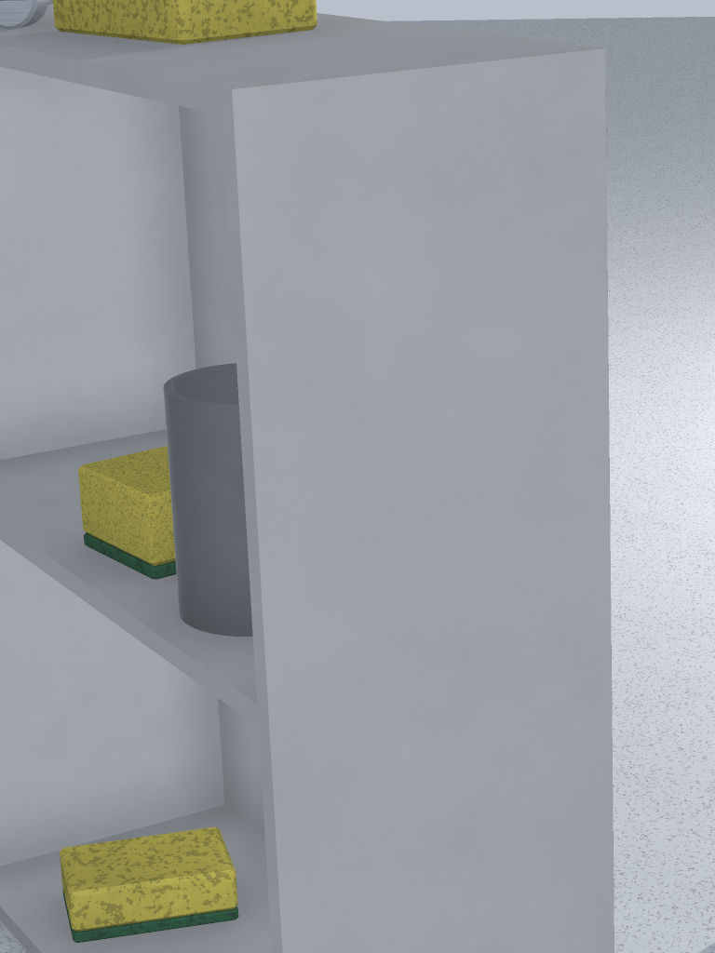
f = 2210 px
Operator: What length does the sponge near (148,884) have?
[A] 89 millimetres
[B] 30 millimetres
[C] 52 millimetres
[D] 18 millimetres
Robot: A
